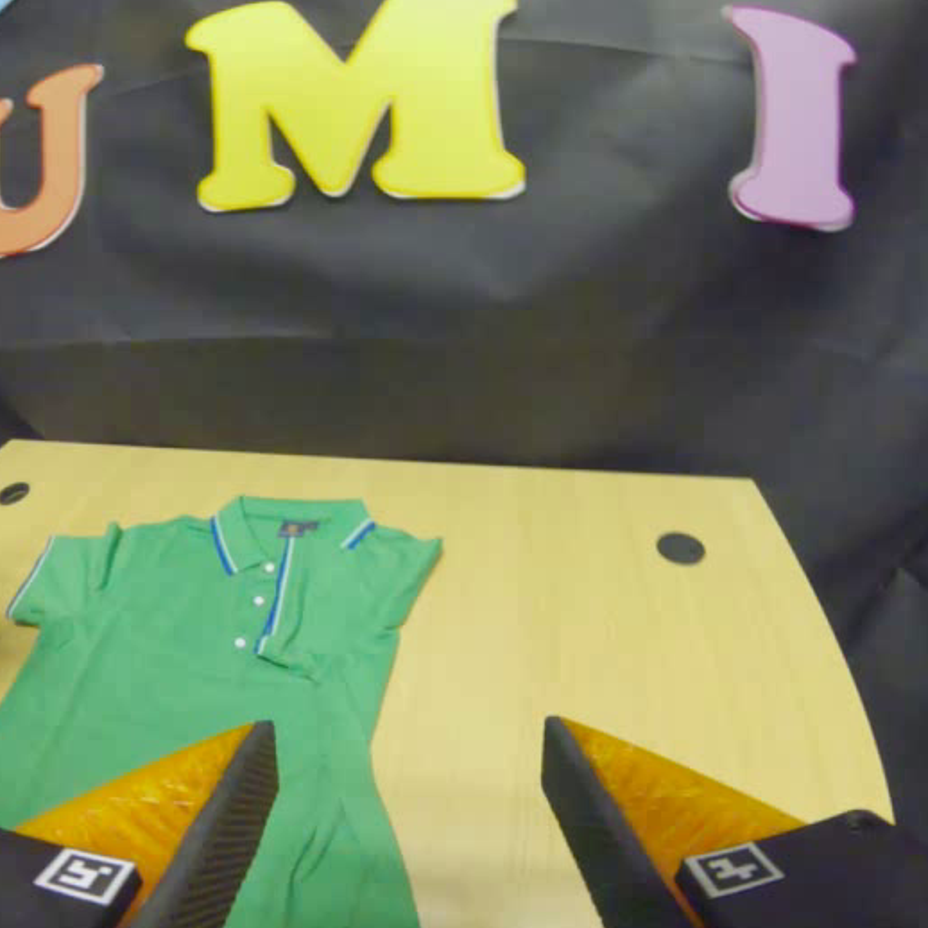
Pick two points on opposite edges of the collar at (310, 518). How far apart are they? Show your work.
Physical span ≈ 16.9 cm
Opposite edges: (214, 539), (365, 507)
Apparent span = √((365 − 214)² + (539 − 507)²) = 154 px
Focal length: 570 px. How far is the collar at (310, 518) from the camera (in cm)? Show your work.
Depth = focal length × physical span / apparent span = 570 × 16.9 / 154 = 62.6 cm
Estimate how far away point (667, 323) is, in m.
0.55
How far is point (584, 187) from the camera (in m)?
0.48
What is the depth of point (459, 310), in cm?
58.2
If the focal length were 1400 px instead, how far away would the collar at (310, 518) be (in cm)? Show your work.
Depth = focal length × physical span / apparent span = 1400 × 16.9 / 154 = 153.6 cm
